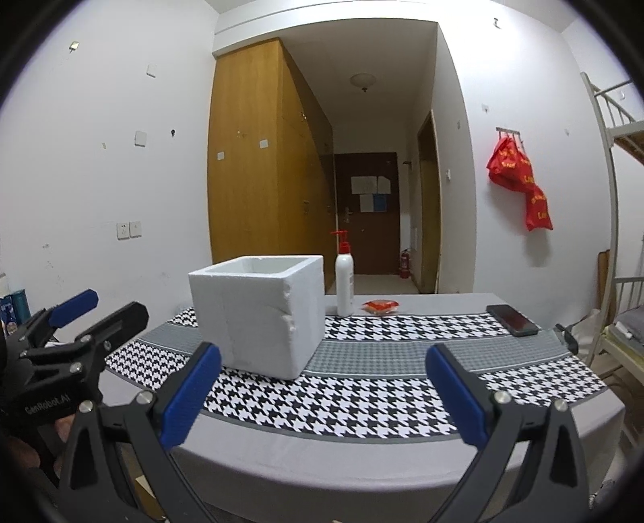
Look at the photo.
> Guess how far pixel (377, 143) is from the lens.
approximately 3.60 metres
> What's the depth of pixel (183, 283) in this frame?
approximately 1.45 metres
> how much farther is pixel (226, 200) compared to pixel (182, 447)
approximately 1.45 metres
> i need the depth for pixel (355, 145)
approximately 3.69 metres
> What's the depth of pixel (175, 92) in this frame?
approximately 1.10 metres
